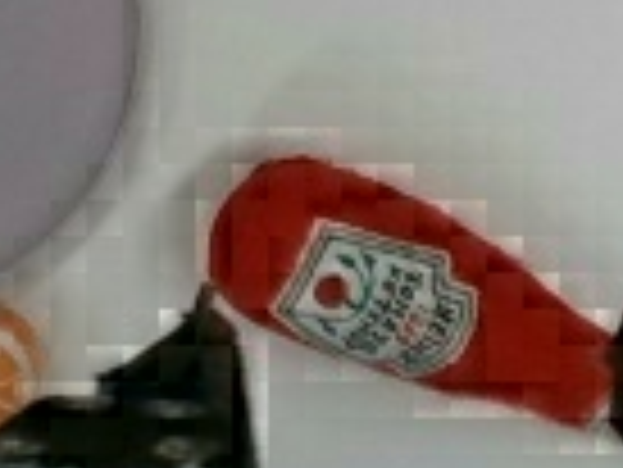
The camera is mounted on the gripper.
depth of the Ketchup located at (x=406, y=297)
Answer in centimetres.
54
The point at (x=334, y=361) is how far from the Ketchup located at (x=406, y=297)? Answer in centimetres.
6
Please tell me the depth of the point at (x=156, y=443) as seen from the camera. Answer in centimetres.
13
